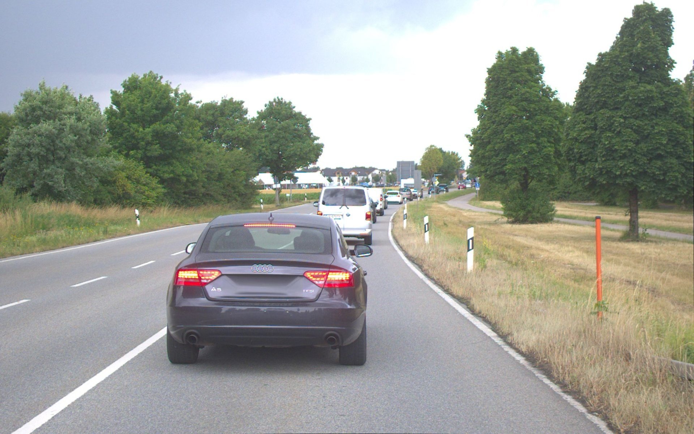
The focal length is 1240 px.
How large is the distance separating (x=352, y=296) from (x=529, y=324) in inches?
183

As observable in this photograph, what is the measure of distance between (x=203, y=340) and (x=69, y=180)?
5020 centimetres

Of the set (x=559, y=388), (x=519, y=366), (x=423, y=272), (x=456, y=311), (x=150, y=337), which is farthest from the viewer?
(x=423, y=272)

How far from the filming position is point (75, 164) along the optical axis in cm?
6035

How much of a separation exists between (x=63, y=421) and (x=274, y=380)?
2.46 m

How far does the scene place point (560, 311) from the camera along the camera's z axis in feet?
49.8

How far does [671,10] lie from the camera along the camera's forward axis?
177 feet

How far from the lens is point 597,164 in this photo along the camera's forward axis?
2099 inches

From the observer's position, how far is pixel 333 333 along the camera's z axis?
398 inches

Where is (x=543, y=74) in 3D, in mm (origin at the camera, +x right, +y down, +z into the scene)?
(11819, -8123, 73487)

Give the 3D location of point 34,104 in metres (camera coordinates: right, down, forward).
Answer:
(-15.07, -5.23, 60.20)

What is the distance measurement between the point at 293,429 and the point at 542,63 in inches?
2644

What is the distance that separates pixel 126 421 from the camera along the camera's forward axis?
8.57m

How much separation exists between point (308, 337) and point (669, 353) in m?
2.87

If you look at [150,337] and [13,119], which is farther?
[13,119]

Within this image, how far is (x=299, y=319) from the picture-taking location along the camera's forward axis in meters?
10.1

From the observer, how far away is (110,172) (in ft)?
207

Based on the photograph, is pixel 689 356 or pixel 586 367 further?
pixel 586 367

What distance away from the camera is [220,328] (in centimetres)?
1015

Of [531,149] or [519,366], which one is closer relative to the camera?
[519,366]

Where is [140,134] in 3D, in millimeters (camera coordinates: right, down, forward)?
(-13213, -5009, 79975)

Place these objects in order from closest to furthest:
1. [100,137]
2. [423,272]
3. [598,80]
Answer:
[423,272] → [598,80] → [100,137]

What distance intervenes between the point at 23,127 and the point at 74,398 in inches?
2443
